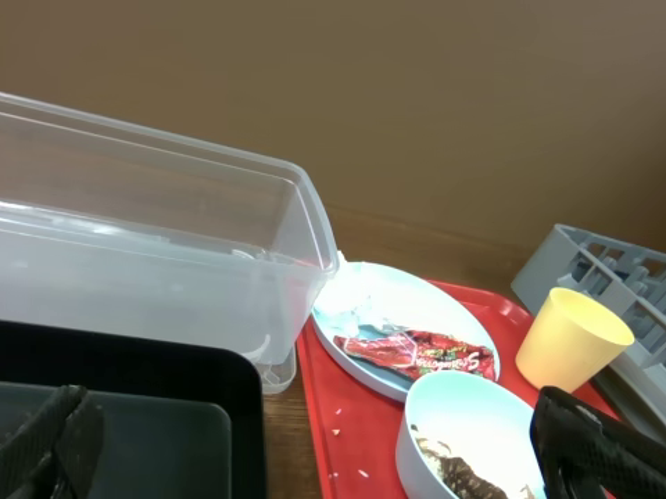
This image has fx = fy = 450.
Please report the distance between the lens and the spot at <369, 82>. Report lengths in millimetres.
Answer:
574 millimetres.
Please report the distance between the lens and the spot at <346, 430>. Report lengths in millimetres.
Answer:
310 millimetres.
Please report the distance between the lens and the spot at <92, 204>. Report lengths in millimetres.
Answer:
405 millimetres.
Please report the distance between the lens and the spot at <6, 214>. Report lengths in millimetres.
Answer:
376 millimetres.
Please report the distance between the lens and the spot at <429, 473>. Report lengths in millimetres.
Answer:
251 millimetres.
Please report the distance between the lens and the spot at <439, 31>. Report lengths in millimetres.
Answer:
559 millimetres.
